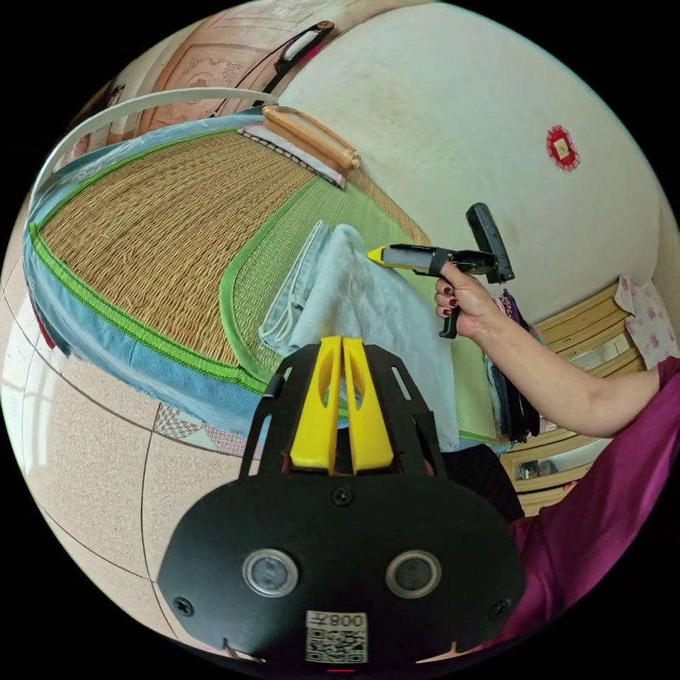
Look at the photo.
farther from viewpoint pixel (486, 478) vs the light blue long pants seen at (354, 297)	pixel (486, 478)
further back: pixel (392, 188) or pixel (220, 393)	pixel (392, 188)
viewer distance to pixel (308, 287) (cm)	39
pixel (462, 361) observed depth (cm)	93
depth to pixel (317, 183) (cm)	69
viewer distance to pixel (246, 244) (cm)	37
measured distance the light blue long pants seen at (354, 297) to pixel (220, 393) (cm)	32
